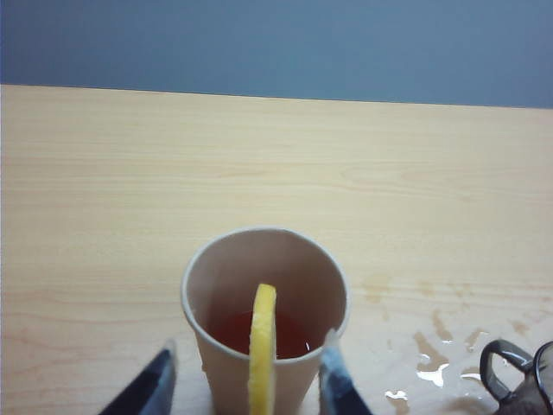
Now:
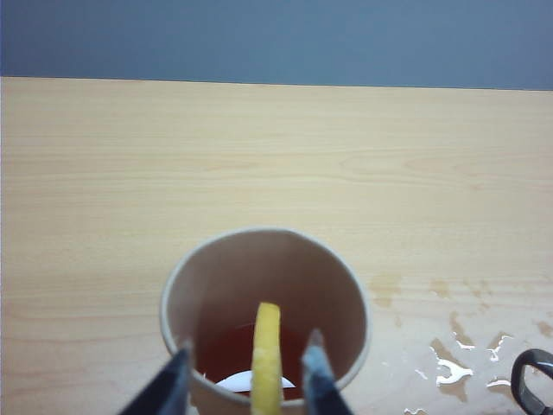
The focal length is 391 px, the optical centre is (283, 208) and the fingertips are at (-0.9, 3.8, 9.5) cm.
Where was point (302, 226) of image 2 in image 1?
[304, 229]
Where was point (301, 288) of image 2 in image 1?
[298, 280]
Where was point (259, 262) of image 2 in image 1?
[262, 257]
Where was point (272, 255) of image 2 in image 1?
[273, 251]
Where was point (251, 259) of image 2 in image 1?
[256, 254]
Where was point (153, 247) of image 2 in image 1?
[170, 244]
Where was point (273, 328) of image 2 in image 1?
[269, 301]
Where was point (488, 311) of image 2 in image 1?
[468, 310]
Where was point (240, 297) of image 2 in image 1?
[245, 287]
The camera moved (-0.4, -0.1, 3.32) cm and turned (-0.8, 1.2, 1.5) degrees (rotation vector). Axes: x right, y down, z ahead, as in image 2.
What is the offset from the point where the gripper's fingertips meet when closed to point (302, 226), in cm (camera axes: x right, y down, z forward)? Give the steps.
In image 1: (304, 229)
Lens distortion: small
Corrected for the turn = (304, 229) rotated by (0.8, -1.2, -1.5) degrees = (296, 223)
Disparity in x = 296 - 302 = -6 px, too small to triangulate
Estimated depth ~ 31.1 cm
Right of the camera = (x - centre x) * depth / focal length = (302 - 283) * 31.1 / 391 = 1.5 cm
Down from the camera = (y - centre y) * depth / focal length = (226 - 208) * 31.1 / 391 = 1.4 cm
From the fingertips = (right, down, depth) - fingertips = (1.5, 1.4, 31.1) - (-0.9, 3.8, 9.5) = (2.4, -2.4, 21.6) cm
Between the fingers? no
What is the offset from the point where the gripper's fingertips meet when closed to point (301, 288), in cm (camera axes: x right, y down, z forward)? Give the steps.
In image 1: (298, 280)
Lens distortion: small
Corrected for the turn = (298, 280) rotated by (0.8, -1.2, -1.5) degrees = (292, 274)
Disparity in y = 274 - 288 = -14 px
Pixels from centre = 274 - 208 = 66 px
Depth = (focal length * move down - pixels from centre * move ahead) / disparity = (391 * (-0.1) - 66 * 3.32) / (-14) = (-39.1 - 219.12) / (-14) = -258.22 / (-14) = 18.4 cm
Right of the camera = (x - centre x) * depth / focal length = (301 - 283) * 18.4 / 391 = 0.8 cm
Down from the camera = (y - centre y) * depth / focal length = (288 - 208) * 18.4 / 391 = 3.8 cm
From the fingertips = (right, down, depth) - fingertips = (0.8, 3.8, 18.4) - (-0.9, 3.8, 9.5) = (1.7, 0.0, 8.9) cm
Between the fingers? no
